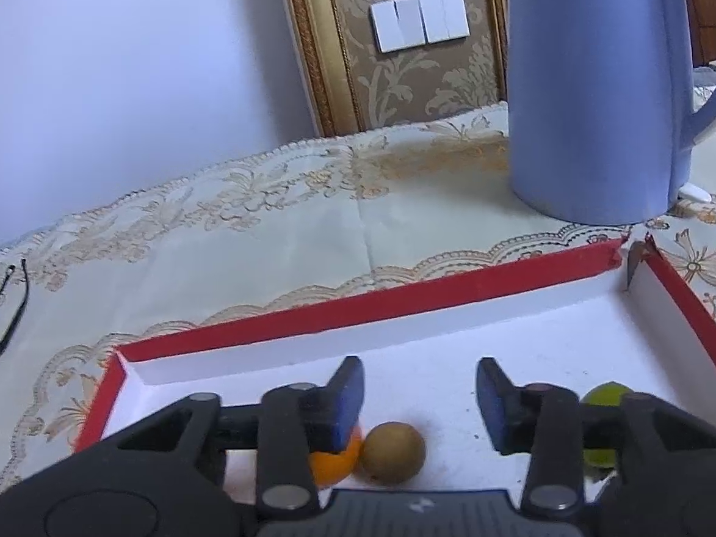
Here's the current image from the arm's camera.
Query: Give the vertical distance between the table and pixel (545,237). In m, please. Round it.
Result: 0.00 m
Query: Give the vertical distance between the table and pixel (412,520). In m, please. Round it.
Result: 0.12 m
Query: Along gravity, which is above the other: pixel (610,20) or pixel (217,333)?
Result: Pixel (610,20)
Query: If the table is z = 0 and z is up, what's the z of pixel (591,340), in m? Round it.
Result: 0.00 m
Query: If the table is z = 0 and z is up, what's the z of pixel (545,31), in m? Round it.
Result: 0.13 m
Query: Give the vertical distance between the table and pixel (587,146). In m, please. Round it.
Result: 0.06 m
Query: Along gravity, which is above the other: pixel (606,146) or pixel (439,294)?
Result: Pixel (606,146)
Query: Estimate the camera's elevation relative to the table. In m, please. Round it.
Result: 0.18 m
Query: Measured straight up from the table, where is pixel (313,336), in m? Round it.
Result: 0.02 m
